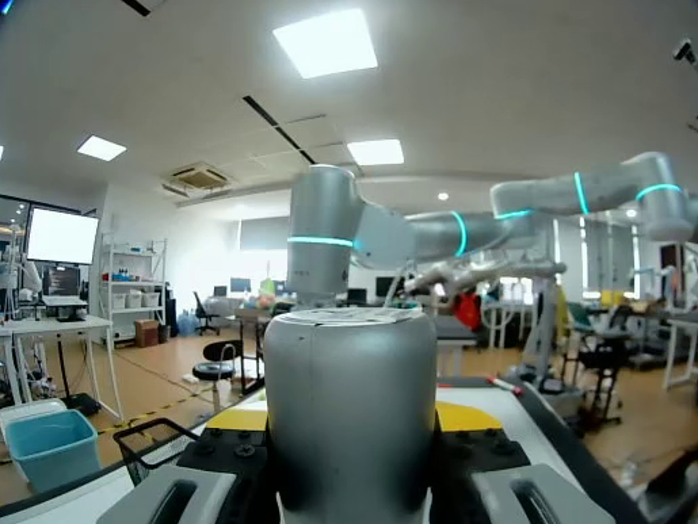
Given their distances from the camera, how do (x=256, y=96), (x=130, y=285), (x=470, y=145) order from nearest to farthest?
(x=256, y=96) → (x=470, y=145) → (x=130, y=285)

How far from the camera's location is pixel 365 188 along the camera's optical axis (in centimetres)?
429.4

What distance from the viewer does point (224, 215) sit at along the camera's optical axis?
5452 millimetres

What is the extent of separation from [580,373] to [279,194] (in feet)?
16.194

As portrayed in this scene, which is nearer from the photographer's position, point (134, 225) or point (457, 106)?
point (457, 106)

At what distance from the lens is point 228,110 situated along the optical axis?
230.8 cm

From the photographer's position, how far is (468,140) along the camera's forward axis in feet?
9.247

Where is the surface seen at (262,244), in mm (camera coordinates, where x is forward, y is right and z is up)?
(5384, -1676, 353)

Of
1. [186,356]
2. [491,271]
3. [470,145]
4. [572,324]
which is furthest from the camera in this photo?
[186,356]

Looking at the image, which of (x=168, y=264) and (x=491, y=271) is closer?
(x=491, y=271)

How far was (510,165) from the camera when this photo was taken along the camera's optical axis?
323.7 cm

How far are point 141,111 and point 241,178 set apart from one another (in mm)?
2179

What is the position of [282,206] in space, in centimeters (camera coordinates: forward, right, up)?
(514.3, -122.4, 103.2)

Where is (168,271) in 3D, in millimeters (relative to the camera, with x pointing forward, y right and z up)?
(4536, -3313, -122)

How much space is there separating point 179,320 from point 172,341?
0.739m

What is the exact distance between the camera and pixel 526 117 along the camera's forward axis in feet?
7.013

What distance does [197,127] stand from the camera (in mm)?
2519

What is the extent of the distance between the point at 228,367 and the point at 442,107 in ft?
9.077

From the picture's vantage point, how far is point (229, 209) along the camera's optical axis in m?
5.123

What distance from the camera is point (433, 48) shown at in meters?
1.548

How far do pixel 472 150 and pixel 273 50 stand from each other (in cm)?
249.6

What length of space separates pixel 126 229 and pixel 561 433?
541.0cm

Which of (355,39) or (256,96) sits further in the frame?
(256,96)
